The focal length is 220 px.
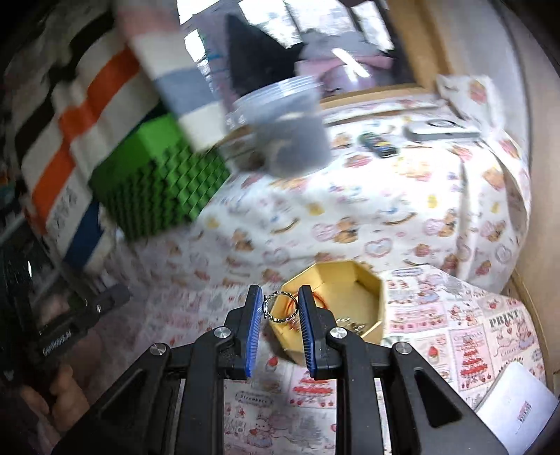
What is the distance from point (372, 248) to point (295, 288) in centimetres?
10.7

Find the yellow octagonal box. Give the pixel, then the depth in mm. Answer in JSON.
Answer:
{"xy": [368, 298], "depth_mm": 230}

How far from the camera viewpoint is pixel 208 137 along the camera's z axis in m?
0.238

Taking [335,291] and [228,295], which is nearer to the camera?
[335,291]

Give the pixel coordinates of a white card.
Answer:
(518, 399)

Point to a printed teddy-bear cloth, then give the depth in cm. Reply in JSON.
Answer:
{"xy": [438, 224], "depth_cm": 19.7}

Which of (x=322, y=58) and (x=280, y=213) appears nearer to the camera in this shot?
(x=280, y=213)

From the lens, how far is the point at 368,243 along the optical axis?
0.242 m

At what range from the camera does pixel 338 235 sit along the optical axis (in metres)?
0.244

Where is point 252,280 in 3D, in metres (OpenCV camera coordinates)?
(-0.043, 0.069, 0.328)

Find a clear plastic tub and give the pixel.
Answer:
(291,123)

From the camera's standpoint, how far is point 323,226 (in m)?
0.241

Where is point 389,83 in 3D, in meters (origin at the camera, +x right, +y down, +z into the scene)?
(0.203, -0.284, 0.286)

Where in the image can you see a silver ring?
(280,310)

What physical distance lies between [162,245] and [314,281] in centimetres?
25.0

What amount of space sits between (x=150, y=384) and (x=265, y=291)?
0.862 ft

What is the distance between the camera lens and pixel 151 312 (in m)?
0.354

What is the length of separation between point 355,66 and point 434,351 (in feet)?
1.390

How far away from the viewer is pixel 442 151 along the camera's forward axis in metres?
0.159

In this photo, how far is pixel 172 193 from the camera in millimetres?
222

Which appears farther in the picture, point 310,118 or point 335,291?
point 335,291

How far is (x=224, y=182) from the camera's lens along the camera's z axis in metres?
0.315

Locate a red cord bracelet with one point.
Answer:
(317, 297)
